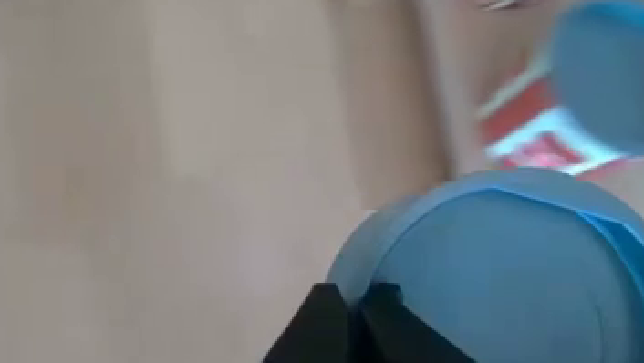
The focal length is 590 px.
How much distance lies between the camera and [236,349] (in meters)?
0.280

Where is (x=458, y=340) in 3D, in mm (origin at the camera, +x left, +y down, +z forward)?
(-25, 29, 108)

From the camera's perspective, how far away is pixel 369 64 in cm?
32.6

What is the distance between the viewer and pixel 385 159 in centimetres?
31.5

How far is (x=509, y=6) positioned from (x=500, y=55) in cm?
2.6

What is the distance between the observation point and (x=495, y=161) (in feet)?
0.906

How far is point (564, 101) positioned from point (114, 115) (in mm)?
208

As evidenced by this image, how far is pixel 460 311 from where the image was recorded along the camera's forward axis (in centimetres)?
10.8

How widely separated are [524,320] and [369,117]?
218 mm

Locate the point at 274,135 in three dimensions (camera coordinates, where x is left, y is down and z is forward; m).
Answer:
(0.025, -0.023, 0.308)

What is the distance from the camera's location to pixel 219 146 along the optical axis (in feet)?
0.991

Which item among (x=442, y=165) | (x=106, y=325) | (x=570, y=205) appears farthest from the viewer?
(x=442, y=165)

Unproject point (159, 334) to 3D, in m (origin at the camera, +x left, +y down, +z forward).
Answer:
(0.078, 0.074, 0.276)

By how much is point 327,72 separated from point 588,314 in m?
0.231

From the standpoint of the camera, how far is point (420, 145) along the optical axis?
0.319m

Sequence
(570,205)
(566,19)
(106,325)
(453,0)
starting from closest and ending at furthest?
1. (570,205)
2. (566,19)
3. (106,325)
4. (453,0)

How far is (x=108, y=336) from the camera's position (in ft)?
0.892

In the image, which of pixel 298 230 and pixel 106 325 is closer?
pixel 106 325

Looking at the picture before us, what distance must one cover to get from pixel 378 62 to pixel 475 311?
0.772ft

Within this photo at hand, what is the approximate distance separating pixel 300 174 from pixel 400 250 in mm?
200

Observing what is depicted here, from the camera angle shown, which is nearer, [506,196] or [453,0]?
[506,196]

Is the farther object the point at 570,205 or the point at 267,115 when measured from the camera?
the point at 267,115

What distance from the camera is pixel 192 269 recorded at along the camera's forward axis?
0.286 meters
